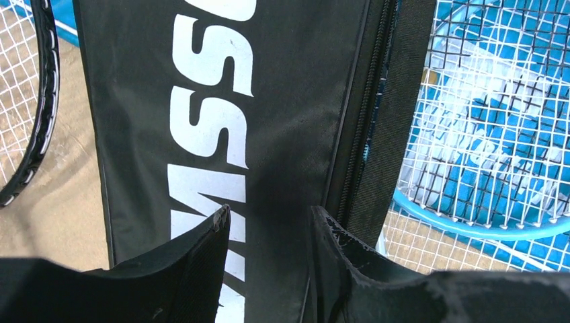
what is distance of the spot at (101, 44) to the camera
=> 171 mm
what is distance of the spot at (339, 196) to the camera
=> 161 mm
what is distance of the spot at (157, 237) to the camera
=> 178 mm
